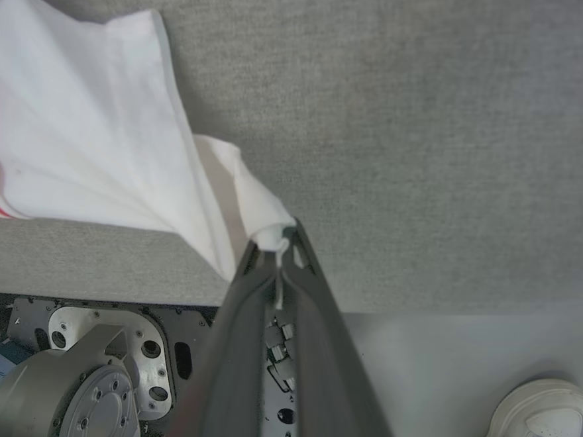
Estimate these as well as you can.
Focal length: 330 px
**Please give distance of the spot at <313, 187> from the spot at <412, 32>. [centimeters]**
6.7 cm

**Estimate how far from the lens the spot at <494, 10> is. [centimeters]**
10.7 cm

**Please tell me the depth of the spot at <313, 187> as seen from the camera. [centimeters]**
13.6 cm

**Find the depth of the spot at <397, 7>. [centimeters]**
10.8 cm

**Estimate, in the real 3D scene, the distance from the spot at <494, 10> to the spot at <421, 26>. [centimeters]**
2.4 cm

